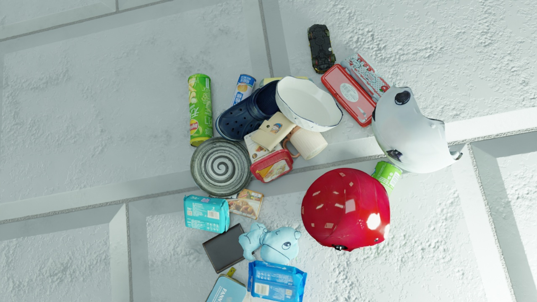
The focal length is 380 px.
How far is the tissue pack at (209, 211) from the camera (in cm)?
107.9
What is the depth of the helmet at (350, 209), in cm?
95.7
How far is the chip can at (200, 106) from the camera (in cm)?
116.5
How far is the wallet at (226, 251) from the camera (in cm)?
108.1
